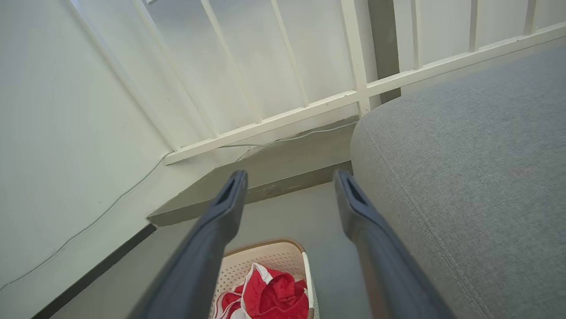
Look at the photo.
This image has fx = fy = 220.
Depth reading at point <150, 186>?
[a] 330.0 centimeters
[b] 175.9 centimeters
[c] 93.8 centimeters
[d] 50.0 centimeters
c
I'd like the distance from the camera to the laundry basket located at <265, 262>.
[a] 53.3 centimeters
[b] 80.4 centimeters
a
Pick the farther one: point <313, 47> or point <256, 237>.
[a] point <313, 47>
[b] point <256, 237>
a
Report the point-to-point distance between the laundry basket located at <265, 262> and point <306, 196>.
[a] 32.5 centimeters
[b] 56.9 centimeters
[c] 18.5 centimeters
a
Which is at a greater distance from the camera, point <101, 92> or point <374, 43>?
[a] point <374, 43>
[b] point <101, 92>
a
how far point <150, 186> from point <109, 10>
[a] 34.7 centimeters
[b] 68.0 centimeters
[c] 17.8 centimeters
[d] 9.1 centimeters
b
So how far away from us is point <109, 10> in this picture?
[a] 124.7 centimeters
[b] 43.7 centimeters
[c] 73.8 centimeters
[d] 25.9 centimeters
c
